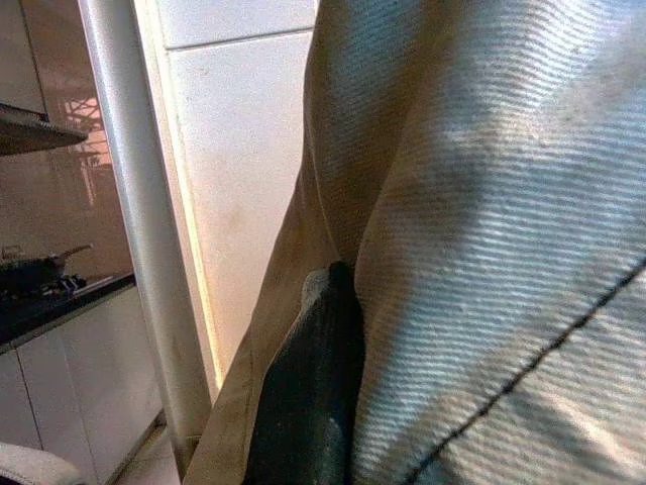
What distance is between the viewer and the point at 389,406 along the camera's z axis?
59mm

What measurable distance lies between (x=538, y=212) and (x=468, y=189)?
0.035ft

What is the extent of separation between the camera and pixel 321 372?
6.1cm

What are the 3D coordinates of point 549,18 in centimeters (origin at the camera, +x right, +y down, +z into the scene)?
(3.2, -3.2, 5.9)

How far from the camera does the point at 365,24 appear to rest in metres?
0.074

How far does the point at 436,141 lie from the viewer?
5.9 cm

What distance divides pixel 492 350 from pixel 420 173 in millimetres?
28

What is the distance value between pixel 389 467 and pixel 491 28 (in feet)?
0.209

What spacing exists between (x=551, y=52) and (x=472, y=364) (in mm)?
46

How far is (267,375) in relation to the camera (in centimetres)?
6.7

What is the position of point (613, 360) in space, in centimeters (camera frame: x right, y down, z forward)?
(4.0, 1.6, 5.7)

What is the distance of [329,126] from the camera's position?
0.084 meters

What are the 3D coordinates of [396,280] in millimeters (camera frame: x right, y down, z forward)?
(10, 6, 62)

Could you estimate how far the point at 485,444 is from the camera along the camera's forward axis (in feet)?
0.189

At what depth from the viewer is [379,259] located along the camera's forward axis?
65 millimetres

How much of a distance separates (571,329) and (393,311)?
0.027 m

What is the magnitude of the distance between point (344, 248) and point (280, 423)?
3.8 cm

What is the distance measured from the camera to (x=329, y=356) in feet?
0.203
